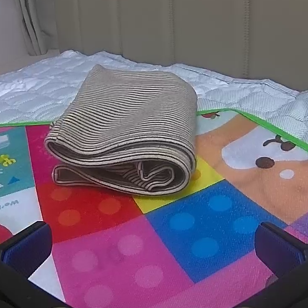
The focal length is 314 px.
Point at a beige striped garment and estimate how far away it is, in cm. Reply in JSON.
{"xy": [125, 139], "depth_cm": 30.5}
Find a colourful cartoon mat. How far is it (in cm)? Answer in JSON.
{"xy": [190, 223], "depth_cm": 27.8}
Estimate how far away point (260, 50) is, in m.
0.54
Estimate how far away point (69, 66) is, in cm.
80.8
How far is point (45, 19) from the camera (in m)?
1.62
